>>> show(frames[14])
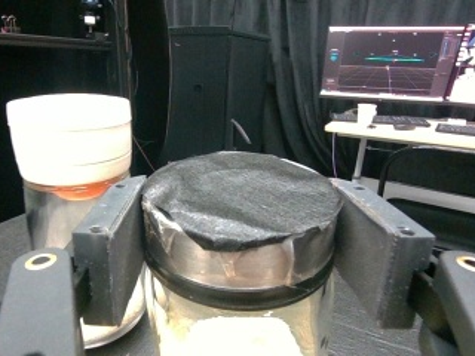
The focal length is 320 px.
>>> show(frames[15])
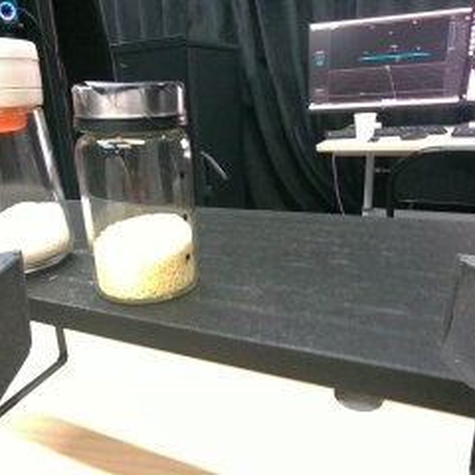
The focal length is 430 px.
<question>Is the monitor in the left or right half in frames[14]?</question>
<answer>right</answer>
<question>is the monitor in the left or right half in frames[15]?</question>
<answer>right</answer>
